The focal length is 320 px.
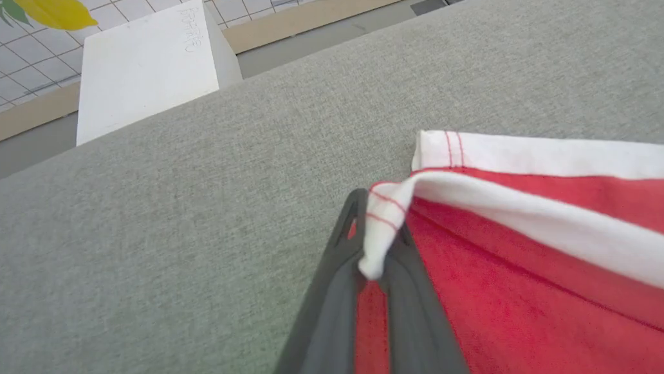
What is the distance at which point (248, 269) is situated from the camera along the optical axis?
4.89 inches

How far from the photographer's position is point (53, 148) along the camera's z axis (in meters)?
0.602

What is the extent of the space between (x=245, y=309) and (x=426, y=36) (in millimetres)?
155

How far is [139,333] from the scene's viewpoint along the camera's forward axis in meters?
0.121

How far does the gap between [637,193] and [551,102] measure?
0.051 metres

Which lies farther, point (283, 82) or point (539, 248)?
point (283, 82)

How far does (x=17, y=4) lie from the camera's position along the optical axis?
1.473 feet

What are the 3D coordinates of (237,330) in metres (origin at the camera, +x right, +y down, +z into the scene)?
(-0.033, 0.050, 0.116)

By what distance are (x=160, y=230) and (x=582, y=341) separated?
15.7 centimetres

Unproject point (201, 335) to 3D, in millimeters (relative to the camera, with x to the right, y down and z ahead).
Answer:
(-46, 52, 118)

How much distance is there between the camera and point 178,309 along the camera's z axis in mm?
122

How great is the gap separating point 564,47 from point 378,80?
9.4 cm

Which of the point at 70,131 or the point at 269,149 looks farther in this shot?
the point at 70,131

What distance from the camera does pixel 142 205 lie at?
145mm

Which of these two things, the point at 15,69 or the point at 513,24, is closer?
the point at 513,24

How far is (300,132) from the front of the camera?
5.80 inches

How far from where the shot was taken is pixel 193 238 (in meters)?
0.133

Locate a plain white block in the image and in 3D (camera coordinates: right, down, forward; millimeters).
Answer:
(142, 65), at (-272, -174, 469)
